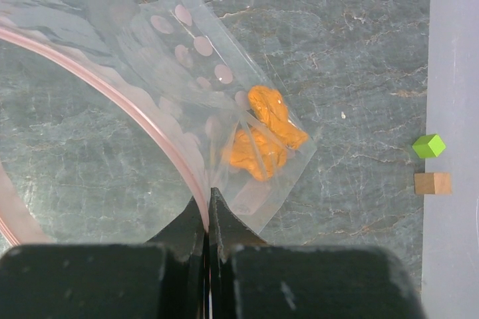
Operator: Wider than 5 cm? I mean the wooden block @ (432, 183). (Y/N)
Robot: N.
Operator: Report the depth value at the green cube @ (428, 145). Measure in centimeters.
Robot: 39.7
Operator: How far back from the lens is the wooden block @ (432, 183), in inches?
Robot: 15.3
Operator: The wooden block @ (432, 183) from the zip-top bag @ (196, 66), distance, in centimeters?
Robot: 35.4
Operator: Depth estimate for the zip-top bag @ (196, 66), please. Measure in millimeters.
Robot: 337
